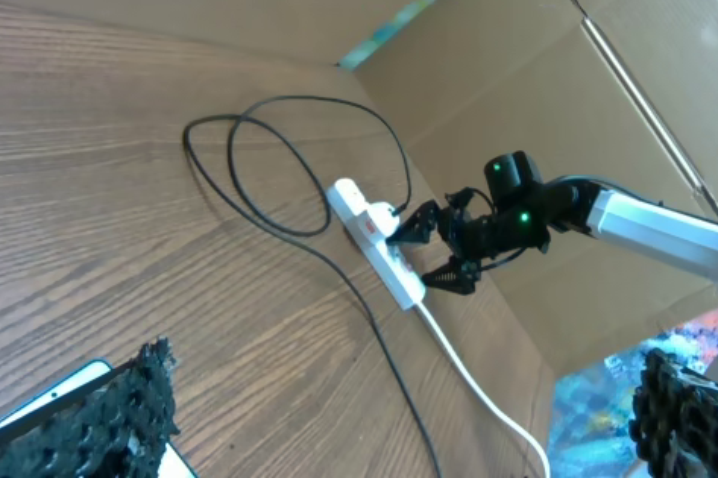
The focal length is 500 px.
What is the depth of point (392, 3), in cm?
93.1
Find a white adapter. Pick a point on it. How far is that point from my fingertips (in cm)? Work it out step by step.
Where the fingertips would meet: at (406, 380), depth ≈ 9.5 cm
White adapter: at (371, 222), depth ≈ 66.8 cm
Ahead = object depth - fingertip depth = 66.8 - 9.5 = 57.3 cm
Right of the fingertips ≈ -5.3 cm
Down from the fingertips ≈ -1.2 cm
Total distance = sqrt(ahead^2 + right^2 + down^2) = sqrt(57.3^2 + (-5.3)^2 + (-1.2)^2) = 57.6 cm
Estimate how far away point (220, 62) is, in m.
0.671
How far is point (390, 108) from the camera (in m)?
1.095
